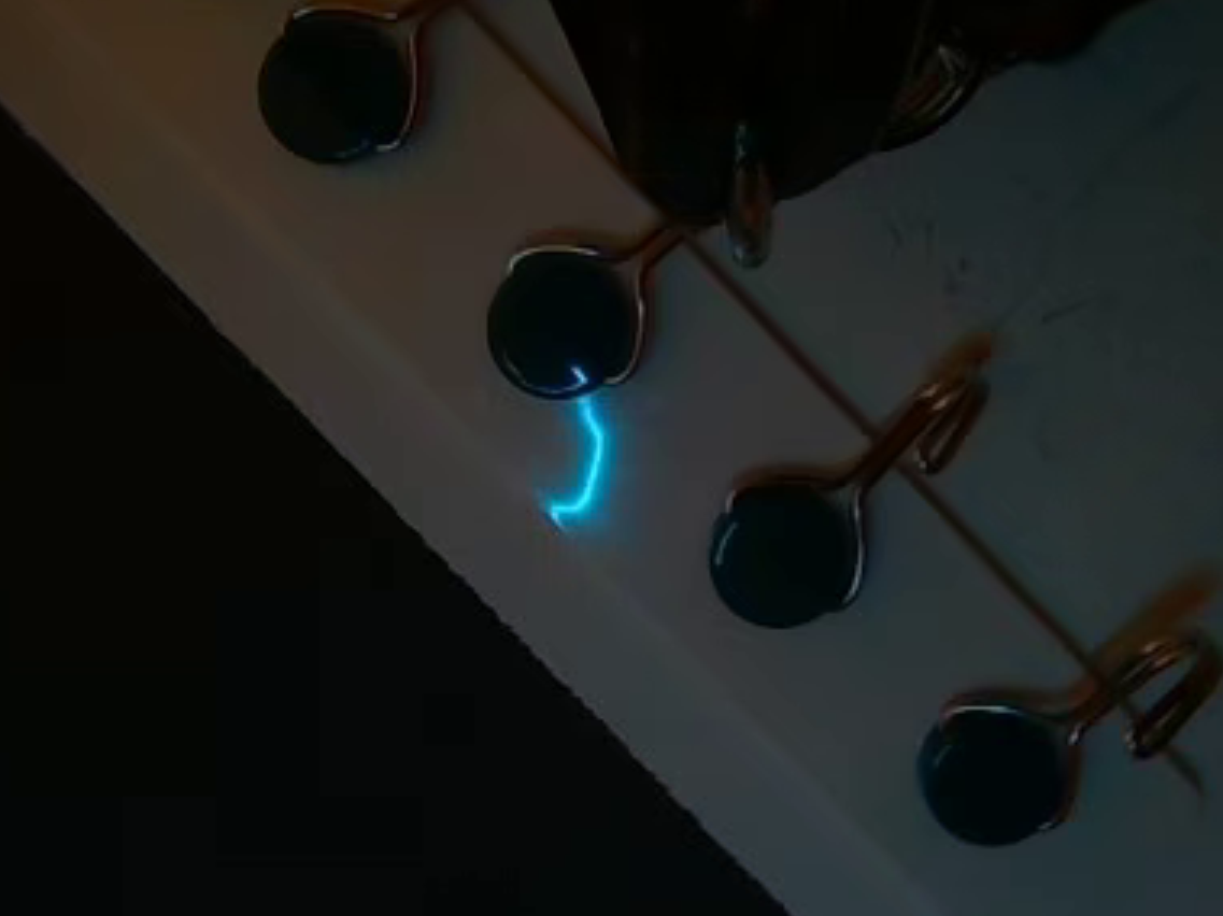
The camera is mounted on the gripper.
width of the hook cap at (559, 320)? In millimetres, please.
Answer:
About 20 mm.
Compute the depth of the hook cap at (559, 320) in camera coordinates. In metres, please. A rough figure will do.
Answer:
About 0.17 m.
